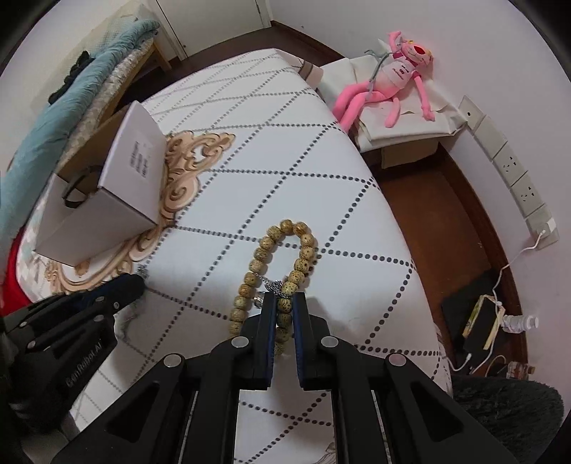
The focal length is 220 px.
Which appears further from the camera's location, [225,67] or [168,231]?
[225,67]

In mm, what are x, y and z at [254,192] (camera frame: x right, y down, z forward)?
(-22, -39, 164)

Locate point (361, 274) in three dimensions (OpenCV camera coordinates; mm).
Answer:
(48, 20, 130)

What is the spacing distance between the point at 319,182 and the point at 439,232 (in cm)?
57.8

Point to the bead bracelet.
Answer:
[274, 271]

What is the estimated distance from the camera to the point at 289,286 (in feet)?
0.42

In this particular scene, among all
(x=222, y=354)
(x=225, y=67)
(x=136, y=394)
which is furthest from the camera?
(x=225, y=67)

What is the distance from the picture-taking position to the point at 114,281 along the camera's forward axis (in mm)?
128

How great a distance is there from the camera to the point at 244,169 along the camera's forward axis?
0.17 metres

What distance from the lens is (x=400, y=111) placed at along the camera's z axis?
18.74 inches

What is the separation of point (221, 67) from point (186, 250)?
30.9 cm

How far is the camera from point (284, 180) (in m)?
0.16

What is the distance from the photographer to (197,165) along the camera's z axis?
0.615ft

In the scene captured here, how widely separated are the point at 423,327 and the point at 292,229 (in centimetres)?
10.8

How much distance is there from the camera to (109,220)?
142 millimetres

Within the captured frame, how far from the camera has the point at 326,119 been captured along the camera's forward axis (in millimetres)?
177

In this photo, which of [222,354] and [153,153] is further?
[153,153]

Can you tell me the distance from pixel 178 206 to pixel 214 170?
4.5cm
